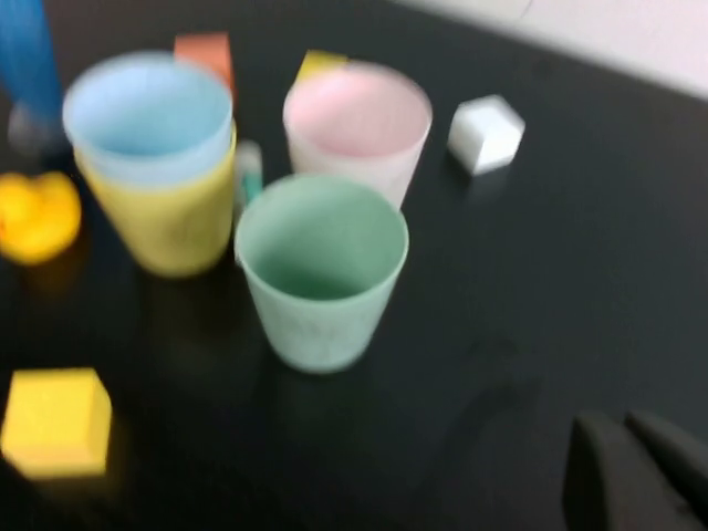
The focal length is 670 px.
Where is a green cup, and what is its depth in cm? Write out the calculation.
Position in the image: (321, 267)
Edge pixels: (275, 351), (349, 180)
Size in pixels = √((349 − 275)² + (351 − 180)²) = 186 px
Actual size ≈ 9.9 cm
Depth = focal length × actual size / size in pixels = 670 × 9.9 / 186 = 35.7 cm
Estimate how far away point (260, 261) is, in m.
0.34
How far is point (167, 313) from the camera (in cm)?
38.1
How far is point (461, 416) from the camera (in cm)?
35.1
